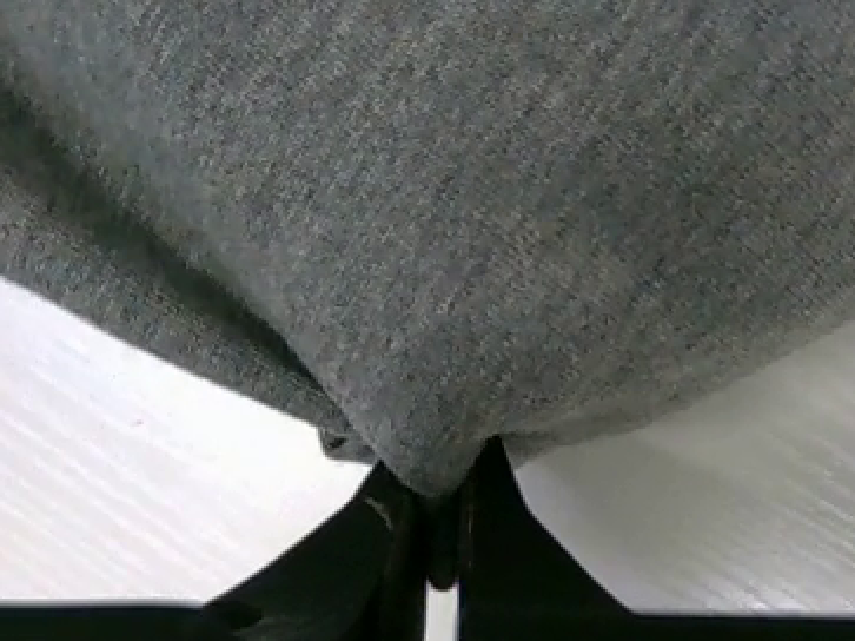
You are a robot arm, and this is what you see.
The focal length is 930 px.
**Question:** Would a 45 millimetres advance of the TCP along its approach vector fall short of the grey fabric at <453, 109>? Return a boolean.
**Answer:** false

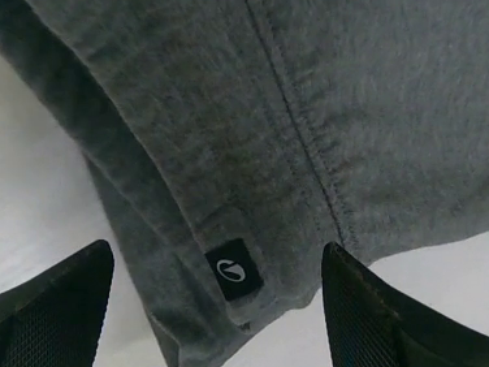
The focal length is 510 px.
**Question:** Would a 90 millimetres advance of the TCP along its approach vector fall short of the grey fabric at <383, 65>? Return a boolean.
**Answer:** false

